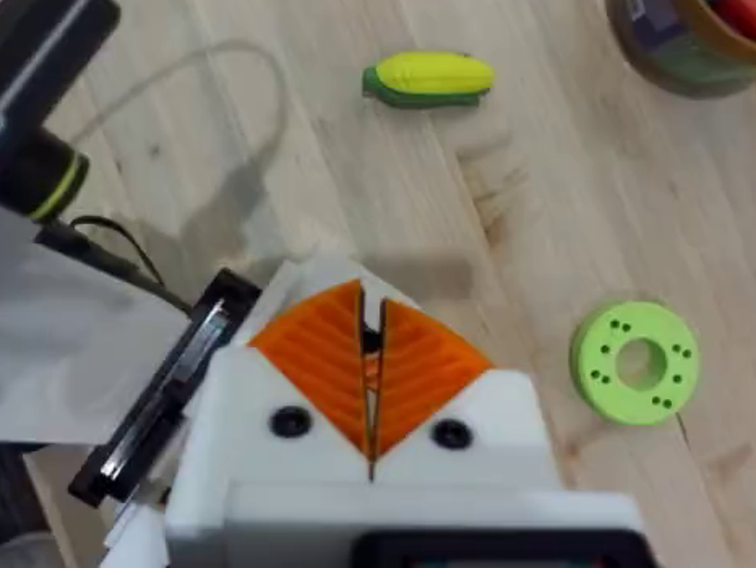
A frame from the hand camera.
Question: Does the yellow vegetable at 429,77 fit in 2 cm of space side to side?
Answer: No.

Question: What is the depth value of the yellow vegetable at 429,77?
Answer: 39.6 cm.

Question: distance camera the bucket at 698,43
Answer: 36.6 cm.

